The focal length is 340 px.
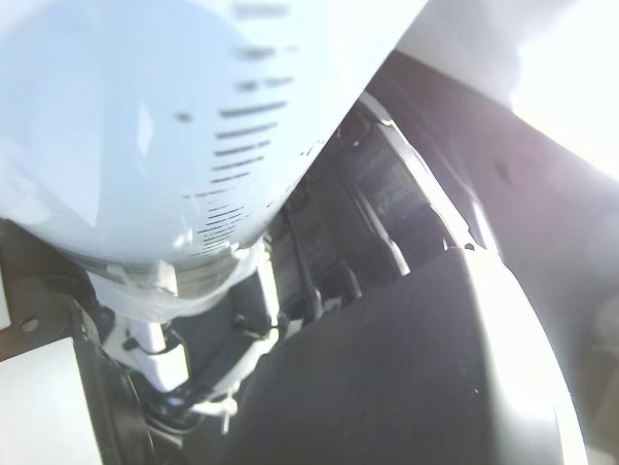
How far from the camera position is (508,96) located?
42.1cm

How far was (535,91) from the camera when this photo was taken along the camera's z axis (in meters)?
0.396

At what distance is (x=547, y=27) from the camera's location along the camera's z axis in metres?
0.341

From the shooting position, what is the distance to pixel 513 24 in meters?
0.358

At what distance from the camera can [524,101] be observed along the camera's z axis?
41.2cm

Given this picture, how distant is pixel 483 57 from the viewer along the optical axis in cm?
40.3

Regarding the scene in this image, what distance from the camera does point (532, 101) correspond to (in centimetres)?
40.6

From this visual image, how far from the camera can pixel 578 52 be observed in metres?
0.341
